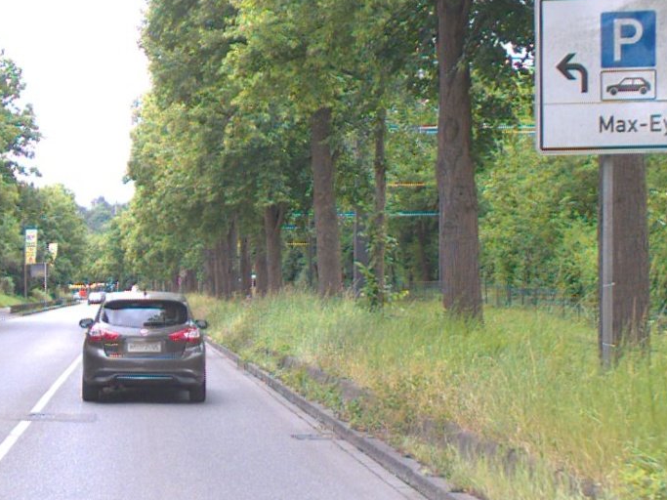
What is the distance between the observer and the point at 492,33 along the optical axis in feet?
75.4

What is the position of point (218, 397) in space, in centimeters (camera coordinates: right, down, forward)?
(-169, 208, 2311)

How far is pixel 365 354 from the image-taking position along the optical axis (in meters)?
20.6

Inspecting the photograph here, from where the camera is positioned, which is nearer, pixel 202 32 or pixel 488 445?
pixel 488 445

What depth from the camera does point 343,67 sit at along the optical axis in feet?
111

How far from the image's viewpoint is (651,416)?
961 cm

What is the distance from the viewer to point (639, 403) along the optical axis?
9313mm

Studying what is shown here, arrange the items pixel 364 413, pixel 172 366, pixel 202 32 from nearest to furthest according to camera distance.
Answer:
pixel 364 413 → pixel 172 366 → pixel 202 32

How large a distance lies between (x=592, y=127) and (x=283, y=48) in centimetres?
1728

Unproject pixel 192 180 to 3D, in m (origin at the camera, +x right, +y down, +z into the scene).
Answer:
(-5.27, -2.50, 59.06)

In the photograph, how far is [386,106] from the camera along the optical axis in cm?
2952

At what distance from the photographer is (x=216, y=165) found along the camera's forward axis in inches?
2096

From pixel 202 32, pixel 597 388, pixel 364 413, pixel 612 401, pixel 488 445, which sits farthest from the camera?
pixel 202 32

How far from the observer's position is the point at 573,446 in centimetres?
1043

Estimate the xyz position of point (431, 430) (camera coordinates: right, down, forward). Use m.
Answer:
(0.87, 1.54, 14.28)

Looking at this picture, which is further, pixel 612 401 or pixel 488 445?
pixel 488 445

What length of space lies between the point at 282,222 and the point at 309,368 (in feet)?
98.9

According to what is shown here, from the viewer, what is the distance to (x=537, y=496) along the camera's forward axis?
9412 mm

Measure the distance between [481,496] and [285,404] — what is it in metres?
10.8

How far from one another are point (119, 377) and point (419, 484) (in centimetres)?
900

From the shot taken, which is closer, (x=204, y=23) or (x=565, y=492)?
(x=565, y=492)

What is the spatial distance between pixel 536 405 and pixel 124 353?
10.3 metres

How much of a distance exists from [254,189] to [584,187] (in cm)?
2505
